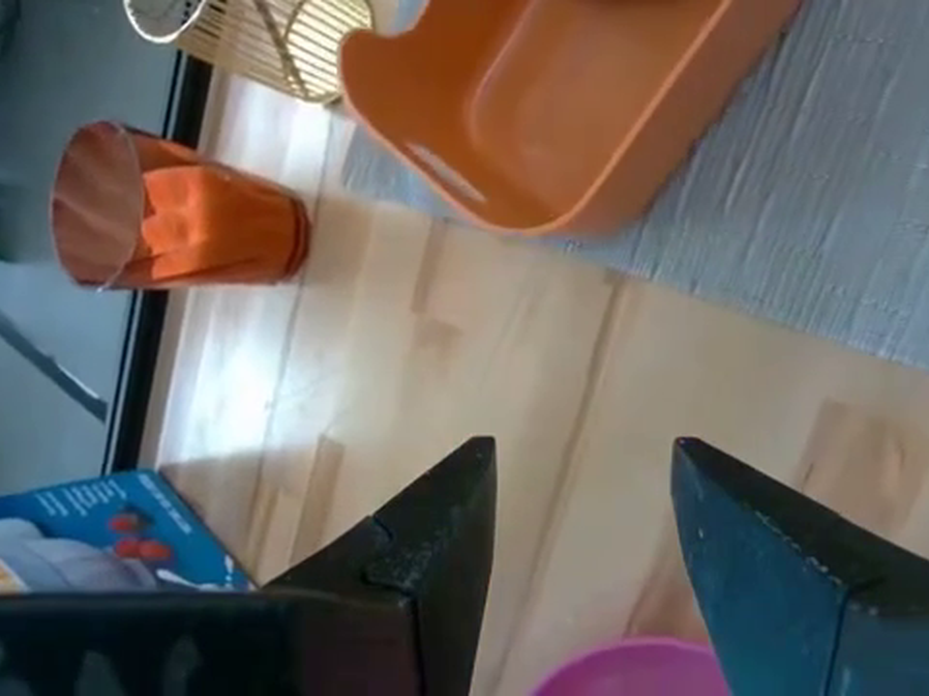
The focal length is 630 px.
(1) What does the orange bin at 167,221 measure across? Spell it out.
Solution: Seven centimetres
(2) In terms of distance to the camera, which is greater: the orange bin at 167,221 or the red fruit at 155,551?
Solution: The red fruit
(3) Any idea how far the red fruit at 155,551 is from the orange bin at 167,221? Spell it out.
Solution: Twenty-three centimetres
